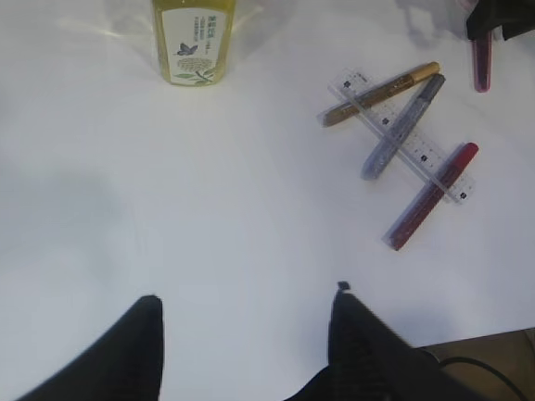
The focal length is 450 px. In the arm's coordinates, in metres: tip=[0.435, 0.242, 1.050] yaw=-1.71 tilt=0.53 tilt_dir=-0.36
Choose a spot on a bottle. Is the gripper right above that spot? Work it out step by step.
Bottle: at (194, 43)
Spot straight below the gripper: (201, 292)
Error right in the picture ≈ -0.013 m
Error up in the picture ≈ 0.188 m
Picture right, in the arm's axes = (cos(yaw), sin(yaw)) = (cos(-1.71), sin(-1.71)) = (-0.139, -0.990)
Picture up, in the arm's axes = (-sin(yaw), cos(yaw)) = (0.990, -0.139)
Move = error right × picture right + error up × picture up = -0.013 × (-0.139, -0.990) + 0.188 × (0.990, -0.139) = (0.188, -0.013) m
Target = tip + move = (0.435, 0.242) + (0.188, -0.013) = (0.623, 0.229) m
Distance to move = √(0.188² + (-0.013)²) = 0.188 m
Lined up (within 0.02 m)? 0.188 ≥ 0.02, so no
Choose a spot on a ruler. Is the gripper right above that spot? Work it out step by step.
Ruler: at (417, 147)
Spot straight below the gripper: (201, 292)
Error right in the picture ≈ 0.207 m
Error up in the picture ≈ 0.139 m
Picture right, in the arm's axes = (cos(yaw), sin(yaw)) = (cos(-1.71), sin(-1.71)) = (-0.139, -0.990)
Picture up, in the arm's axes = (-sin(yaw), cos(yaw)) = (0.990, -0.139)
Move = error right × picture right + error up × picture up = 0.207 × (-0.139, -0.990) + 0.139 × (0.990, -0.139) = (0.109, -0.224) m
Target = tip + move = (0.435, 0.242) + (0.109, -0.224) = (0.544, 0.018) m
Distance to move = √(0.109² + (-0.224)²) = 0.249 m
Lined up (within 0.02 m)? 0.249 ≥ 0.02, so no
